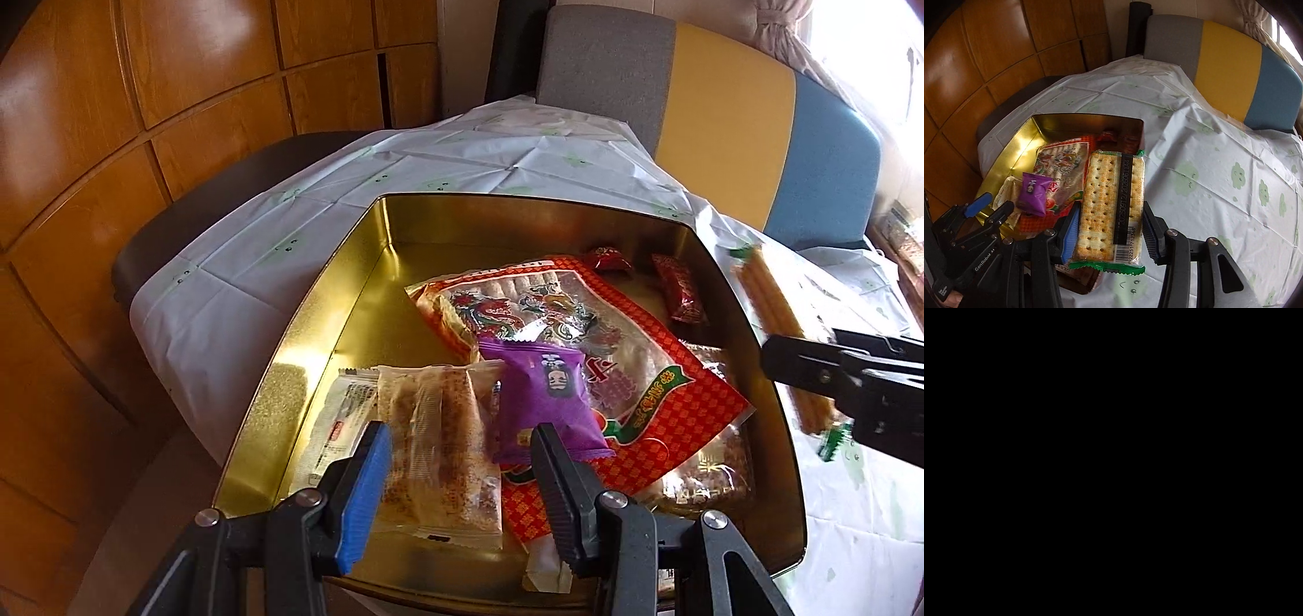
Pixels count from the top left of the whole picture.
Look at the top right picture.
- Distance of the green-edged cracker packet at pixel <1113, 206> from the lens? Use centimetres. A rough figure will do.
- 10 cm
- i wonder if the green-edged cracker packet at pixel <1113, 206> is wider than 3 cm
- Yep
